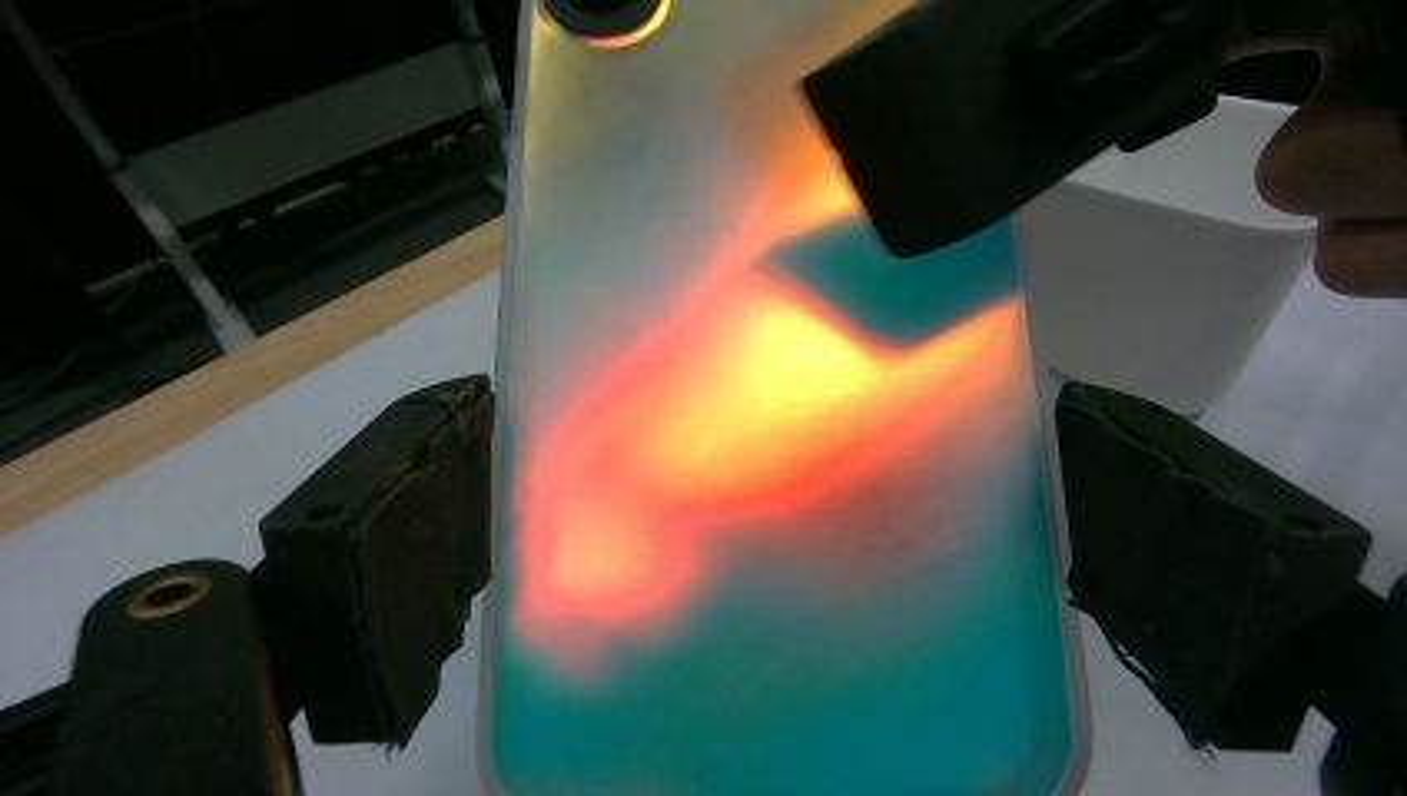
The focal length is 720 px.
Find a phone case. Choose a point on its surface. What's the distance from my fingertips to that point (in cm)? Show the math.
Where the fingertips would meet: pixel (764, 446), depth ~ 11.4 cm
Phone case: pixel (778, 618), depth ~ 8.5 cm
Ahead = object depth - fingertip depth = 8.5 - 11.4 = -2.9 cm
Right of the fingertips ~ -0.1 cm
Down from the fingertips ~ 1.9 cm
Distance = sqrt(ahead**2 + right**2 + down**2) = sqrt((-2.9)**2 + (-0.1)**2 + 1.9**2) = 3.5 cm
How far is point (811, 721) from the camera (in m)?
0.08
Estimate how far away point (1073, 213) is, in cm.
26.7
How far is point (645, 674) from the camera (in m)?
0.08
